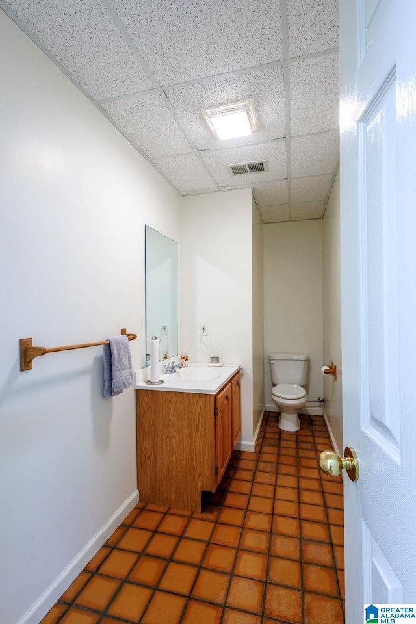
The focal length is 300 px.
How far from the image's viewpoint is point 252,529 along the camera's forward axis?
1801 millimetres

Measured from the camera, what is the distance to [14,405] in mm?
1188

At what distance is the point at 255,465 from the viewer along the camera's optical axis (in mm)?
2537

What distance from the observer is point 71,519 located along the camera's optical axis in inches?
57.4

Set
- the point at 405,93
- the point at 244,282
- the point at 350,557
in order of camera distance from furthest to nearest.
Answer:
the point at 244,282 → the point at 350,557 → the point at 405,93

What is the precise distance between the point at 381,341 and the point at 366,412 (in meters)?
0.17

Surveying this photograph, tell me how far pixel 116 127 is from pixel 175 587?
2559mm

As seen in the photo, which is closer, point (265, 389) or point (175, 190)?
point (175, 190)

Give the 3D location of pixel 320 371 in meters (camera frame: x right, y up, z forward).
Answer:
(1.40, -0.74, 3.74)

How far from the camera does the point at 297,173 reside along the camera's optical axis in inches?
100

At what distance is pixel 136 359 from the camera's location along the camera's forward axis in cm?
213

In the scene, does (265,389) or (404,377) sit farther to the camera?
(265,389)

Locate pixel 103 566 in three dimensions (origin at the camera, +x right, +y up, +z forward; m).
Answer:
(-0.54, -1.31, 1.54)

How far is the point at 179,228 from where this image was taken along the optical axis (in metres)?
2.93

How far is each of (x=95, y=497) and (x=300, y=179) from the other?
111 inches

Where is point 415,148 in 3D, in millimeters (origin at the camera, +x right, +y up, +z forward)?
(272, 214, 392)

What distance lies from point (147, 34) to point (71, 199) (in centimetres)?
79

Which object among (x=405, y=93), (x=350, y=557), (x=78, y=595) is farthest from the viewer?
(x=78, y=595)

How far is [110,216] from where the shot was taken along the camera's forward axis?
1821mm

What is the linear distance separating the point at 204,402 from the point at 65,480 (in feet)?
2.87

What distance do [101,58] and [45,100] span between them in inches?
12.9

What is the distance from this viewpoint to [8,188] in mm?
1167

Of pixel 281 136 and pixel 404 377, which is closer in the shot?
pixel 404 377
